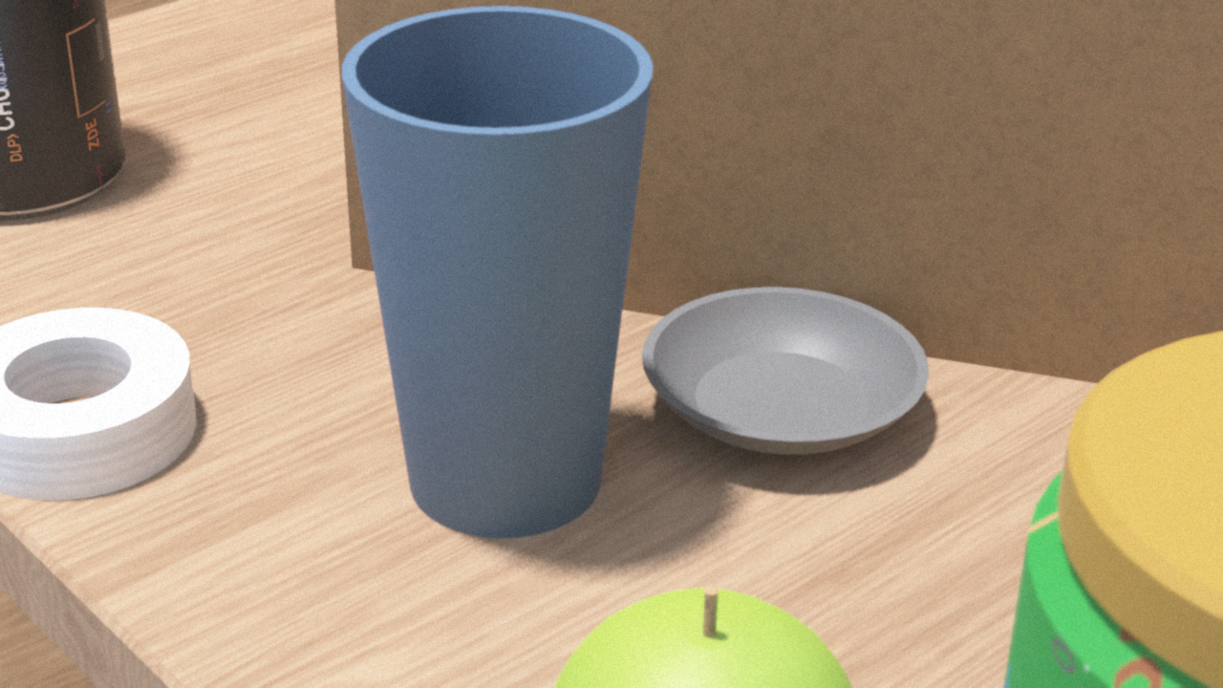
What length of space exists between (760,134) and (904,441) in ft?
0.298

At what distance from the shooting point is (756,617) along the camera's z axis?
14.43 inches

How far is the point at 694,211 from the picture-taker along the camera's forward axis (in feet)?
1.786

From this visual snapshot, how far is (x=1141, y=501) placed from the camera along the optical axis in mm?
268

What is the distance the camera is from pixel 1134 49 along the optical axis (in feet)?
1.597

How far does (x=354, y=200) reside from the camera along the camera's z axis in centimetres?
57.3

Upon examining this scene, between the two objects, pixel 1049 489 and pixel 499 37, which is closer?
pixel 1049 489

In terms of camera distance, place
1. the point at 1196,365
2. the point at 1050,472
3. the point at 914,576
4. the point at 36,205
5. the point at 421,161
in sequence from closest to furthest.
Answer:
the point at 1196,365 → the point at 421,161 → the point at 914,576 → the point at 1050,472 → the point at 36,205

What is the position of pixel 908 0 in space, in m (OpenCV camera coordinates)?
(0.075, -0.087, 0.496)

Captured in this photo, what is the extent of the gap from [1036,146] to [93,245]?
28.2 cm

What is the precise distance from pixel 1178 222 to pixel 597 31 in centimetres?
16.4

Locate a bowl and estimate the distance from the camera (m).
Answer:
[784,369], 0.534 m

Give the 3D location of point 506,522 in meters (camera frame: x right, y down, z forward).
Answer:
(-0.025, 0.043, 0.473)

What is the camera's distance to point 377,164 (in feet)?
1.394

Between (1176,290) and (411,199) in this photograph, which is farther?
(1176,290)

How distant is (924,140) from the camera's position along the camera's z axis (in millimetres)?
515

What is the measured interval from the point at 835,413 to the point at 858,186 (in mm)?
62

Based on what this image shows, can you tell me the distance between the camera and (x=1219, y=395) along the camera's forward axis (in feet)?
0.955
